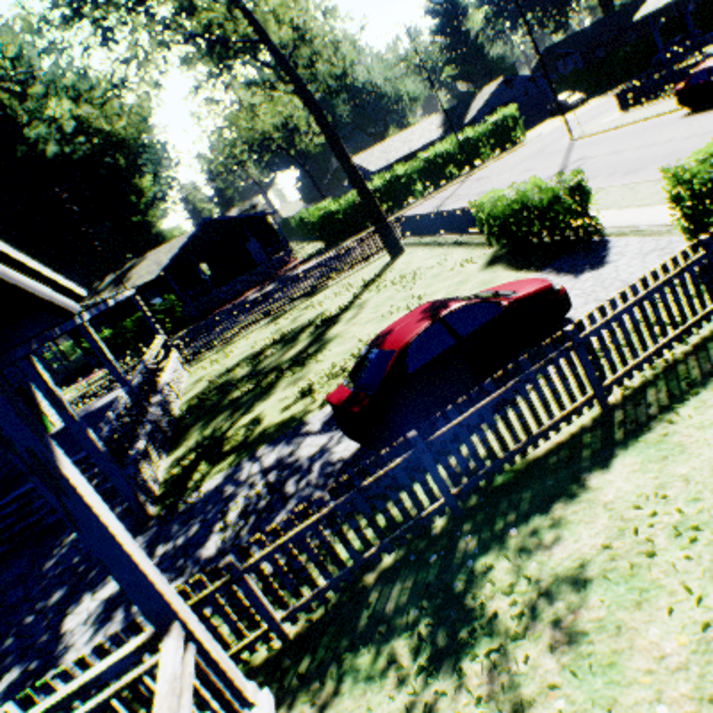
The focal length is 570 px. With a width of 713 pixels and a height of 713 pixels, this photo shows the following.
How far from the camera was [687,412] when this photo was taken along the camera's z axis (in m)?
6.56

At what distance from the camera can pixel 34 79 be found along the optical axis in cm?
7110

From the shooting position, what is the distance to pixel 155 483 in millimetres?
14712

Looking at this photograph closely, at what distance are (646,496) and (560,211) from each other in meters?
9.56

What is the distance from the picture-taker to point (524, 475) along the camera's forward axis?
23.9 feet

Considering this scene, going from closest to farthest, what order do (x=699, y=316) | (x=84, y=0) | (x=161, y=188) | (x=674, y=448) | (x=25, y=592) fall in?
(x=674, y=448) < (x=699, y=316) < (x=25, y=592) < (x=84, y=0) < (x=161, y=188)

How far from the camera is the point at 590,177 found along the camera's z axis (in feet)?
68.5

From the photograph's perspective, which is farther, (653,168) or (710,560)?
(653,168)

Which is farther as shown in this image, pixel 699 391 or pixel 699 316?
pixel 699 316

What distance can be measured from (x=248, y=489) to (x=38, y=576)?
552 centimetres

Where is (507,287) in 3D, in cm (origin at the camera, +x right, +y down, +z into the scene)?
(297, -135, 1073)

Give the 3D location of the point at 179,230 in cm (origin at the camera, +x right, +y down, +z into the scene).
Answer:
(-2154, -1596, 7395)

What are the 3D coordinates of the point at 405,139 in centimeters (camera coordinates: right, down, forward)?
(575, -2428, 6207)

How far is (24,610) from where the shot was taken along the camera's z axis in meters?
12.4

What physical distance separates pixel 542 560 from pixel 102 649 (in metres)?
4.80

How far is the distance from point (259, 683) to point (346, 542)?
170cm

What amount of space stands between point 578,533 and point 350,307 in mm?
16793

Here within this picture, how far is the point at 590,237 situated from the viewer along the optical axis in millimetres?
13861

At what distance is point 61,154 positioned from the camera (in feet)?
192

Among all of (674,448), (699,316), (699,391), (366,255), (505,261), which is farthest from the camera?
(366,255)

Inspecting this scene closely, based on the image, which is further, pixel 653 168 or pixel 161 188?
pixel 161 188

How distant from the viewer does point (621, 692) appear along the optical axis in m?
4.33

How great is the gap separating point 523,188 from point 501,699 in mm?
14163
